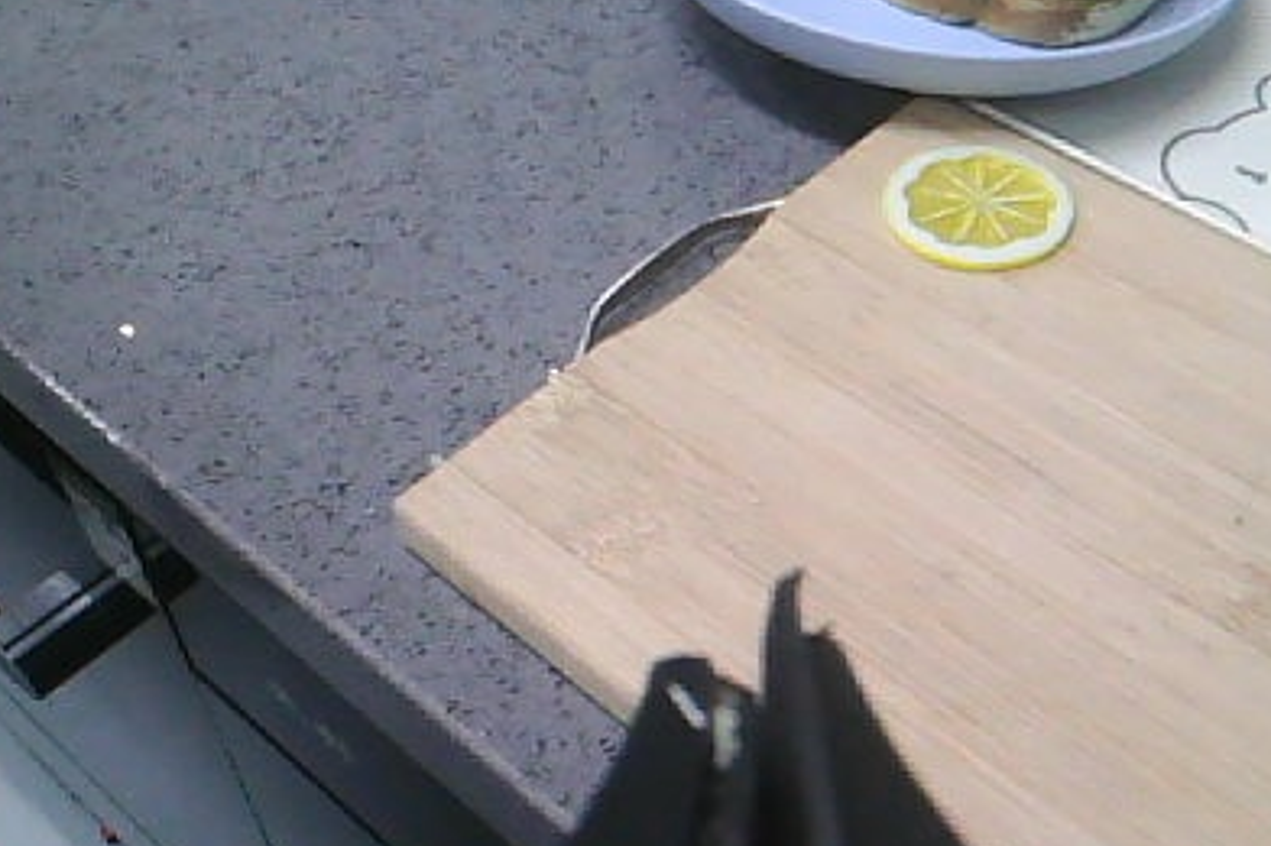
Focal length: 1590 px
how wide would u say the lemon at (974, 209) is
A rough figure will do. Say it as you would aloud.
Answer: six centimetres
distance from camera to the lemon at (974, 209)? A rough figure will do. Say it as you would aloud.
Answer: forty-nine centimetres
